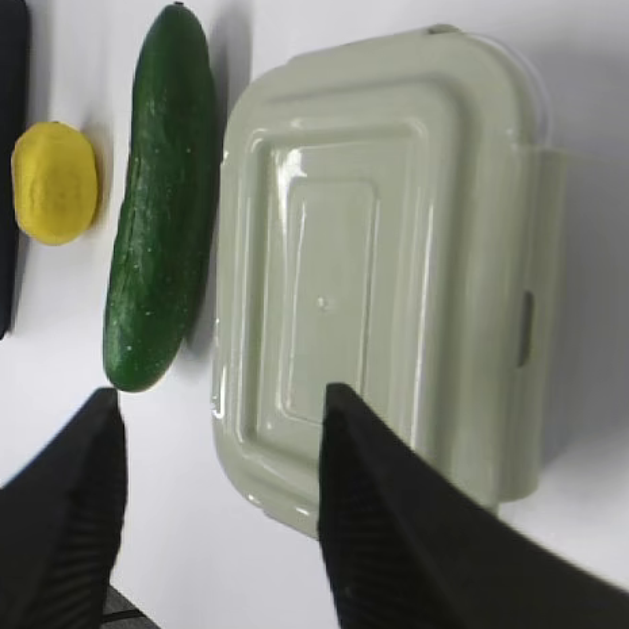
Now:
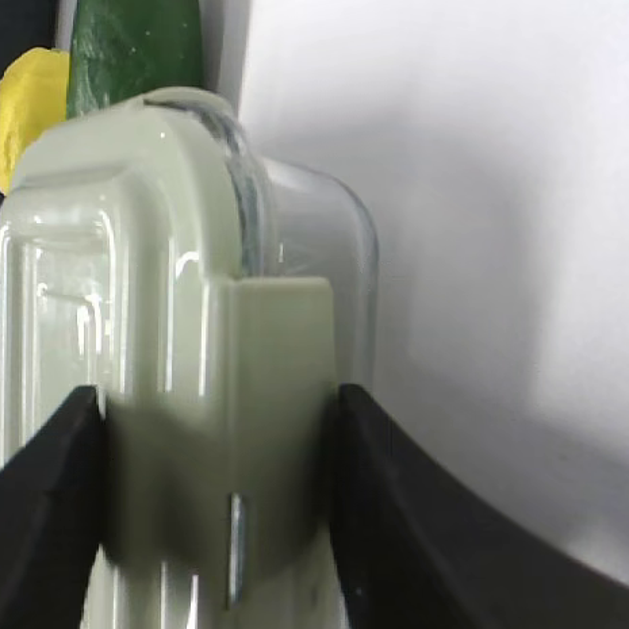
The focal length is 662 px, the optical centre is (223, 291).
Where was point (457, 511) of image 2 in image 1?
on the gripper
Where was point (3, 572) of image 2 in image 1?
on the gripper
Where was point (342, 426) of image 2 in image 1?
on the gripper
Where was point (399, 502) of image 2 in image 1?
on the gripper
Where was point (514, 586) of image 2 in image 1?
on the gripper
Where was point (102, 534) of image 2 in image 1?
on the gripper
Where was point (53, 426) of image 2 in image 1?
on the gripper
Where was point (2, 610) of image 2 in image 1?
on the gripper
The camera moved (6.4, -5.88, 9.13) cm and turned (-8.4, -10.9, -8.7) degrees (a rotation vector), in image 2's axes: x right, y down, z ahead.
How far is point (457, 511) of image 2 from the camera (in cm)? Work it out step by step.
Match in image 1: it moves with the camera, so can't triangulate
Depth by eye ≈ 7.8 cm
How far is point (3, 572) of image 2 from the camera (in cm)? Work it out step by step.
Match in image 1: it moves with the camera, so can't triangulate
Depth by eye ≈ 6.6 cm
